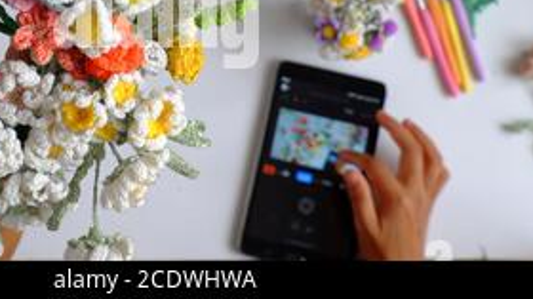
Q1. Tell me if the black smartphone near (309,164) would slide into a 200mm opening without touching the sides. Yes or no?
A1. yes

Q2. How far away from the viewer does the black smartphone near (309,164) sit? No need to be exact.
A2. approximately 962mm

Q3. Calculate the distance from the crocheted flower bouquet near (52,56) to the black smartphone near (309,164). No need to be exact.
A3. approximately 355mm

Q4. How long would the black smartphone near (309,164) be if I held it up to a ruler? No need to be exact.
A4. approximately 151mm

